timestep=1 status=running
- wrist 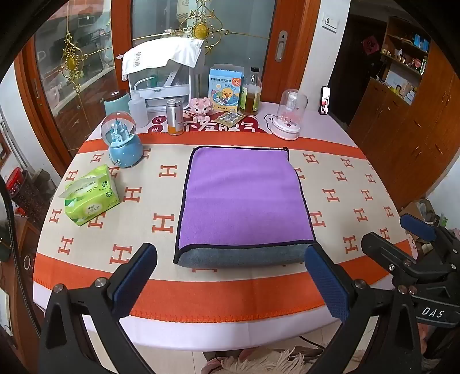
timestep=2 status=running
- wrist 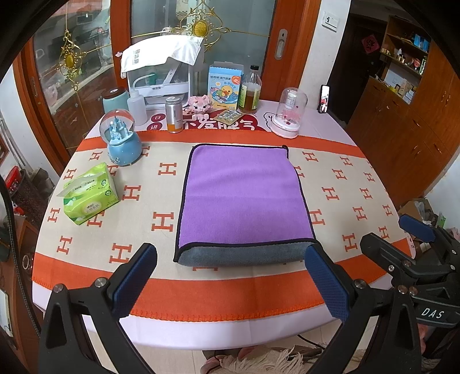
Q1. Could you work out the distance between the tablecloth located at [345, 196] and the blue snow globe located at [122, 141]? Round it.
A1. 63 centimeters

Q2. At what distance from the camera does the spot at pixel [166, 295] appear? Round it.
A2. 26 centimeters

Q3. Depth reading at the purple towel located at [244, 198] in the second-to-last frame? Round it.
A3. 40 centimeters

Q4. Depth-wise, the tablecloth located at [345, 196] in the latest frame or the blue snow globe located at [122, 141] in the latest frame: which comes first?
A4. the blue snow globe

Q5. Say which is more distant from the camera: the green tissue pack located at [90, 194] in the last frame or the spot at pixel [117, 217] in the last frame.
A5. the spot at pixel [117, 217] in the last frame

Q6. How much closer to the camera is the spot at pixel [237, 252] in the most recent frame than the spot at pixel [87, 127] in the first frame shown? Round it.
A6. 60 centimeters

